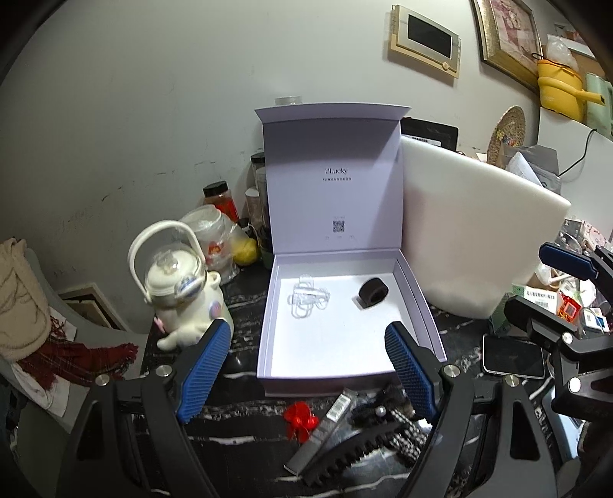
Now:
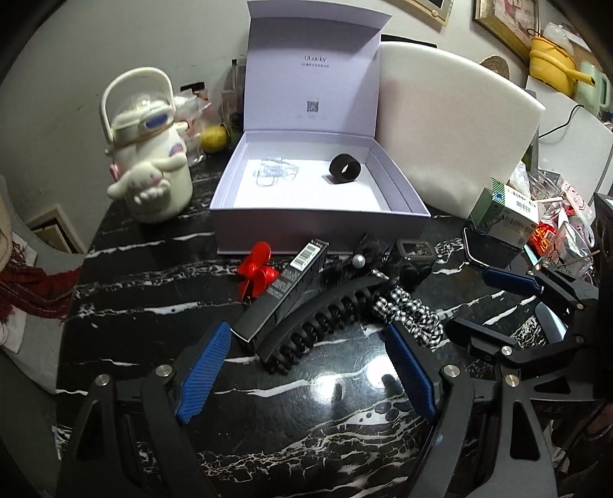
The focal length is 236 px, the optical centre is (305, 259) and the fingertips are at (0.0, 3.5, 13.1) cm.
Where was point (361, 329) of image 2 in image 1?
[380, 454]
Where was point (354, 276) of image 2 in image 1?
[377, 421]
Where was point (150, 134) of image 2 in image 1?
[188, 301]
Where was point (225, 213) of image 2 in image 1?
[270, 378]
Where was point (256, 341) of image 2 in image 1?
[302, 472]
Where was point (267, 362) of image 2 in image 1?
[310, 486]
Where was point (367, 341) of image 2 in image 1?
[384, 463]
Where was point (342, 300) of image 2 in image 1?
[365, 443]
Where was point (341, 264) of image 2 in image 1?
[366, 412]
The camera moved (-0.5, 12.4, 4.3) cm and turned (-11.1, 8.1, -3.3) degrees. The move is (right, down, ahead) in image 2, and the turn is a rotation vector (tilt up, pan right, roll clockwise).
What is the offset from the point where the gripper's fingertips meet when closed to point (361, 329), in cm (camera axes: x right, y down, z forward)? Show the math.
Match in image 1: (380, 454)
Lens distortion: too large to triangulate
Depth by eye ≈ 19.7 cm
Right of the camera ≈ 4.9 cm
Down from the camera ≈ 6.2 cm
Offset = (right, down, depth) - fingertips = (4.9, 6.2, 19.7) - (0.0, 3.5, 13.1) = (4.9, 2.7, 6.6) cm
Between the fingers? no
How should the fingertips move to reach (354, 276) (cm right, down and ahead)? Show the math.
Match in image 1: (377, 421)
Lens distortion: too large to triangulate
Depth by eye ≈ 20.7 cm
Right of the camera = (x - centre x) * depth / focal length = (354 - 305) * 20.7 / 236 = 4.3 cm
Down from the camera = (y - centre y) * depth / focal length = (276 - 259) * 20.7 / 236 = 1.5 cm
Offset = (right, down, depth) - fingertips = (4.3, 1.5, 20.7) - (0.0, 3.5, 13.1) = (4.3, -2.0, 7.6) cm
Between the fingers? no
